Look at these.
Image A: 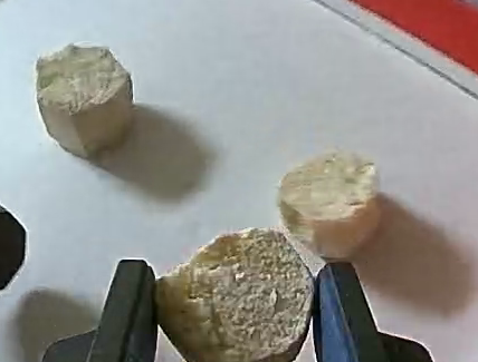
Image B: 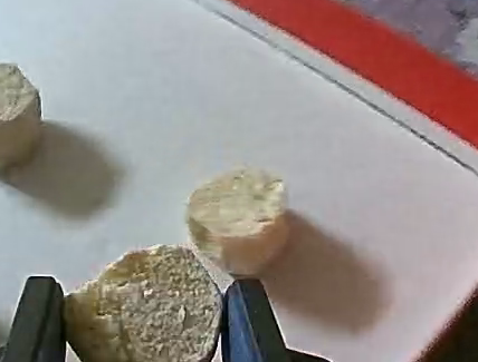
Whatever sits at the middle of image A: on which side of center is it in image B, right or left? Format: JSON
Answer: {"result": "left"}
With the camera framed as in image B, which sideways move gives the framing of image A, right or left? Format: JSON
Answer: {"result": "left"}
